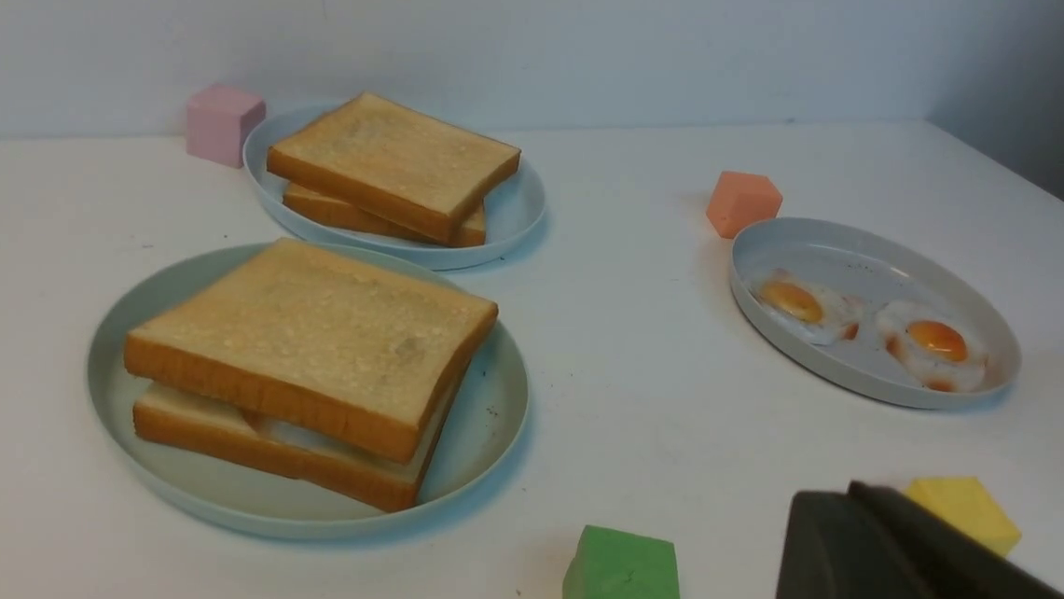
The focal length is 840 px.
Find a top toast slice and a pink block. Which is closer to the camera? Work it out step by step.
Top toast slice: at (323, 341), depth ≈ 34.0 cm
Pink block: at (228, 110), depth ≈ 50.7 cm
Depths: 34.0 < 50.7
Closer: top toast slice
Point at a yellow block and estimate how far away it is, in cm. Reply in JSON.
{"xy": [952, 495], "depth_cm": 37.5}
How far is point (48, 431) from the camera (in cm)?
33.6
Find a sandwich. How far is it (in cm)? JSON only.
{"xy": [323, 208], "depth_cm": 48.3}
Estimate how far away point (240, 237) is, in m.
0.467
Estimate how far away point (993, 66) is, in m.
0.871
